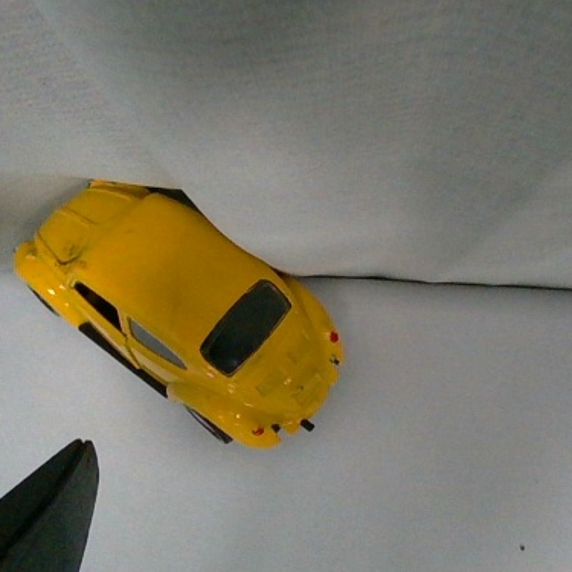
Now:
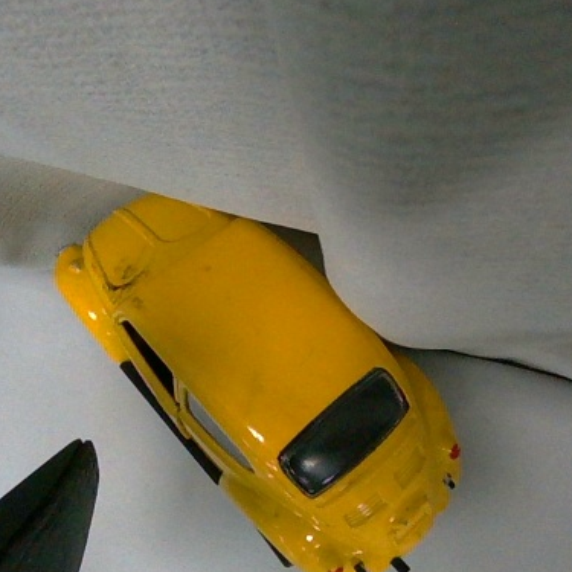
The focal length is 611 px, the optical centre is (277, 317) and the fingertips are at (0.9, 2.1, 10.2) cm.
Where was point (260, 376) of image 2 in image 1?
[178, 295]
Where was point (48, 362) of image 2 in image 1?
[20, 340]
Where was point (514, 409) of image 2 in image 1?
[383, 310]
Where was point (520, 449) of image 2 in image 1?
[389, 337]
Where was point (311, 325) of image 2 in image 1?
[210, 256]
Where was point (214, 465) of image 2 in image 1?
[161, 383]
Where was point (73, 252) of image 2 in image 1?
[28, 245]
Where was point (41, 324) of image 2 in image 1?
[11, 311]
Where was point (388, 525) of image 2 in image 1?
[289, 390]
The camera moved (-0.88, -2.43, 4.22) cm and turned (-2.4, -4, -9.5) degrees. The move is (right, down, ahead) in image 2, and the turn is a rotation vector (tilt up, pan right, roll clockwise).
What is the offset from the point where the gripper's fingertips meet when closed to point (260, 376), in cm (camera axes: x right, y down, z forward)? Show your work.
In image 1: (178, 295)
Lens distortion: small
Corrected for the turn = (178, 295) rotated by (2.4, 4, 9.5) degrees = (228, 257)
Disparity in y = 257 - 376 = -119 px
Pixels from centre = 257 - 317 = -60 px
Depth = (focal length × move down - pixels from centre × move ahead) / disparity = (611 × (-2.43) - (-60) × 4.22) / (-119) = (-1484.73 - (-253.2)) / (-119) = -1231.53 / (-119) = 10.3 cm
Right of the camera = (x - centre x) × depth / focal length = (260 - 277) × 10.3 / 611 = -0.3 cm
Down from the camera = (y - centre y) × depth / focal length = (376 - 317) × 10.3 / 611 = 1.0 cm
From the fingertips = (right, down, depth) - fingertips = (-0.3, 1.0, 10.3) - (0.9, 2.1, 10.2) = (-1.2, -1.1, 0.1) cm
Between the fingers? maybe
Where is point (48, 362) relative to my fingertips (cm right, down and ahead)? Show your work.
In image 1: (20, 340)
Lens distortion: small
Corrected for the turn = (20, 340) rotated by (2.4, 4, 9.5) degrees = (70, 276)
Disparity in y = 276 - 362 = -86 px
Pixels from centre = 276 - 317 = -41 px
Depth = (focal length × move down - pixels from centre × move ahead) / disparity = (611 × (-2.43) - (-41) × 4.22) / (-86) = (-1484.73 - (-173.02)) / (-86) = -1311.71 / (-86) = 15.3 cm
Right of the camera = (x - centre x) × depth / focal length = (48 - 277) × 15.3 / 611 = -5.7 cm
Down from the camera = (y - centre y) × depth / focal length = (362 - 317) × 15.3 / 611 = 1.1 cm
From the fingertips = (right, down, depth) - fingertips = (-5.7, 1.1, 15.3) - (0.9, 2.1, 10.2) = (-6.6, -1.0, 5.1) cm
Between the fingers? no
